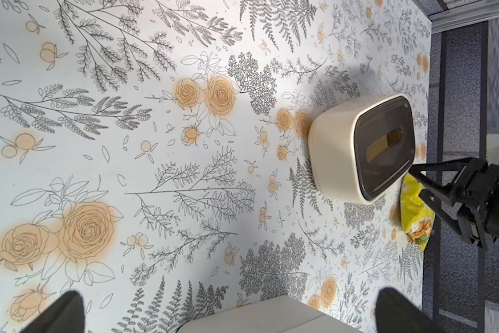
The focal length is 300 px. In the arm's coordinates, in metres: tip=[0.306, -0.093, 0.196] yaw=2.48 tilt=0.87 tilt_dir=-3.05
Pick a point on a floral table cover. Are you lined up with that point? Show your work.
Floral table cover: at (59, 104)
Going straight down, the gripper lands at: (74, 219)
Gap right in the picture ~ -0.014 m
Gap up in the picture ~ 0.080 m
Picture right, in the arm's axes = (cos(yaw), sin(yaw)) = (cos(2.48), sin(2.48)) = (-0.789, 0.614)
Picture up, in the arm's axes = (-sin(yaw), cos(yaw)) = (-0.614, -0.789)
Move = gap right * picture right + gap up * picture up = -0.014 * (-0.789, 0.614) + 0.080 * (-0.614, -0.789) = (-0.038, -0.072) m
Target = tip + move = (0.306, -0.093) + (-0.038, -0.072) = (0.268, -0.165) m
Distance to move = sqrt((-0.038)**2 + (-0.072)**2) = 0.081 m
Lined up (within 0.02 m)? 0.081 >= 0.02, so no
